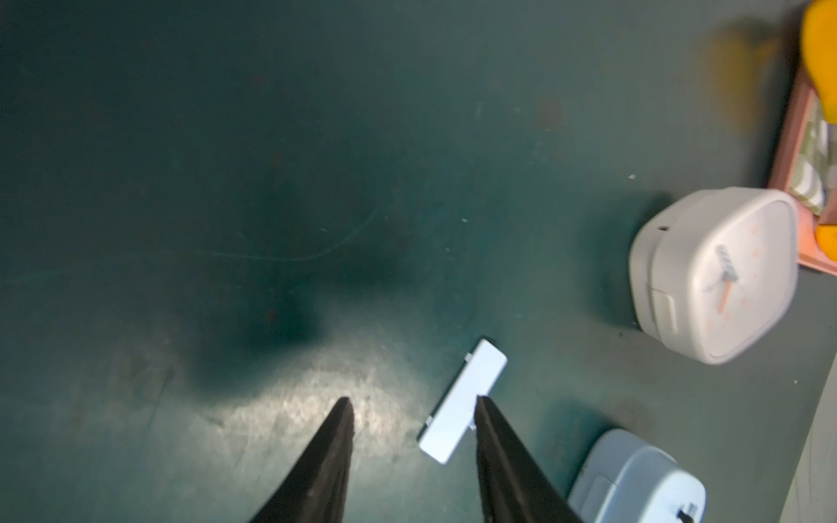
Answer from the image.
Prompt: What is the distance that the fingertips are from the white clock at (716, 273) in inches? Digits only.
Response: 6.9

